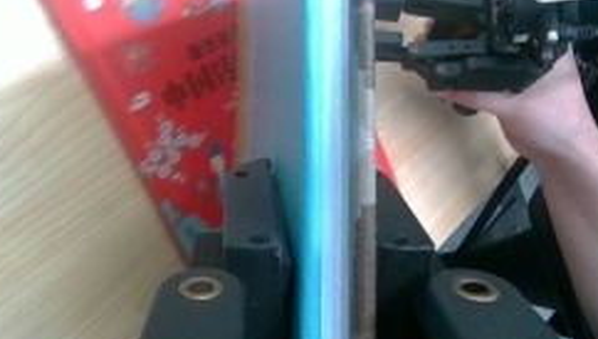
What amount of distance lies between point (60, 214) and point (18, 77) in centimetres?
7.3

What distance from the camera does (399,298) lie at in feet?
0.266

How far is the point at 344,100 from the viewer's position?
0.079 m

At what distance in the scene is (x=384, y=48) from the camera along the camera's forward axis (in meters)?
0.360

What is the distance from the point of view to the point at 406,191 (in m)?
0.439

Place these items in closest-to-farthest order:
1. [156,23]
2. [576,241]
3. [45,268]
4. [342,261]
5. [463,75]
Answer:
[342,261] < [45,268] < [156,23] < [463,75] < [576,241]

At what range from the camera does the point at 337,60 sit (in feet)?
0.260

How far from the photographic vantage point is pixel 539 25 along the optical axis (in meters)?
0.336

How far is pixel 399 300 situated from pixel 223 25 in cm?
27.8

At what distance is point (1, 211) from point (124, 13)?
0.124 meters

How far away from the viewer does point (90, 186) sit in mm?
285

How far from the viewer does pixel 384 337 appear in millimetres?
82

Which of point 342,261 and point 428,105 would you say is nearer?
point 342,261

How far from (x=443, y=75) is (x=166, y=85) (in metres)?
0.173

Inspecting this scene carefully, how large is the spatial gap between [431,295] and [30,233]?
0.808 ft

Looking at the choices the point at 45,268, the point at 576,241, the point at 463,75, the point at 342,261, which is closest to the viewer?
the point at 342,261

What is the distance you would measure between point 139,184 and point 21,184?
6.4cm

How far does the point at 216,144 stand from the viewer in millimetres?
322

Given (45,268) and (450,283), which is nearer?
(450,283)

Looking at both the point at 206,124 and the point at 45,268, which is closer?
the point at 45,268

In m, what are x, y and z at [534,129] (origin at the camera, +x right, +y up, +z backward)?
(0.160, 0.026, -0.384)

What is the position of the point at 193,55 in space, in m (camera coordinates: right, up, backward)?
(-0.063, 0.067, -0.316)

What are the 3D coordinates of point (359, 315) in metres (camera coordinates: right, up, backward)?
(0.008, -0.020, -0.075)
